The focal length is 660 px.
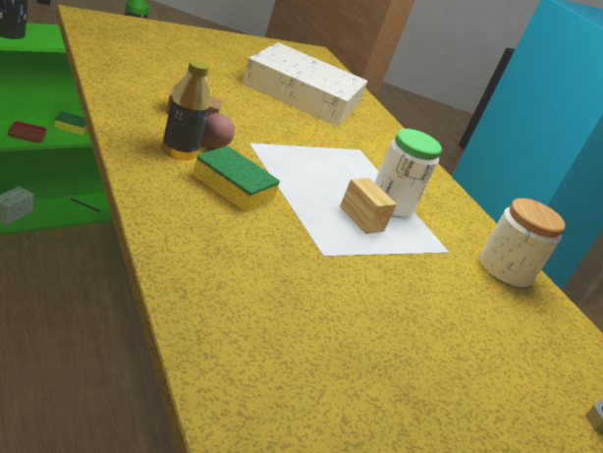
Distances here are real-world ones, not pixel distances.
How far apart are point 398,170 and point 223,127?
0.286 metres

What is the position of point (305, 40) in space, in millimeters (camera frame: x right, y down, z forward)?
(17, -704, 2502)

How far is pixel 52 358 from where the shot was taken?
1775mm

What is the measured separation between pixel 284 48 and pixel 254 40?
0.628 ft

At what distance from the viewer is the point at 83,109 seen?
1100 millimetres

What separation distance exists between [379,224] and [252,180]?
0.207 metres

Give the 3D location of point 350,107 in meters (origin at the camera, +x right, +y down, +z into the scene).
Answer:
(0.099, -0.243, 1.354)

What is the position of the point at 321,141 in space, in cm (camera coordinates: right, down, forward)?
(3.8, -15.8, 123.7)

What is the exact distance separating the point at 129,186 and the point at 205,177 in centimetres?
11.7

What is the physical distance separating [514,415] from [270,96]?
0.799 meters

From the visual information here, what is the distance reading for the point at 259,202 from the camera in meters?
0.979

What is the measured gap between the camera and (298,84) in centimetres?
130.6

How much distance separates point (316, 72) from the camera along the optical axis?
1.364 m

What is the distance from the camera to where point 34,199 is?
2285 mm

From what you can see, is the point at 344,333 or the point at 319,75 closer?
the point at 344,333

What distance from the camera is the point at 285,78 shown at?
130.9 cm

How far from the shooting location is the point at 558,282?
2460 millimetres

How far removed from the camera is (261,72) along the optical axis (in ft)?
4.331

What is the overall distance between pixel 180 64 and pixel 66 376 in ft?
3.006
